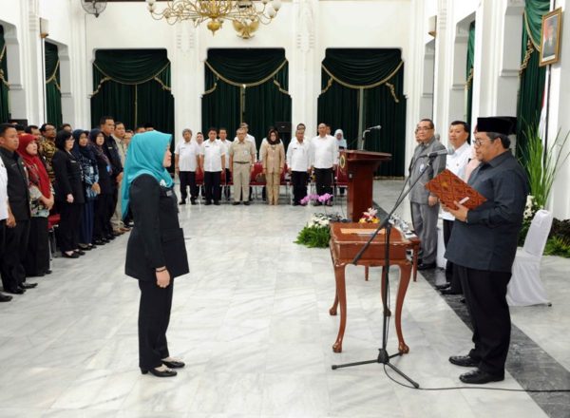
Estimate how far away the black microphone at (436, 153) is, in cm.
317.2
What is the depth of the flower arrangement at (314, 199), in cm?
778.7
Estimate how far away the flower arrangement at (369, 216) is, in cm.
623.0
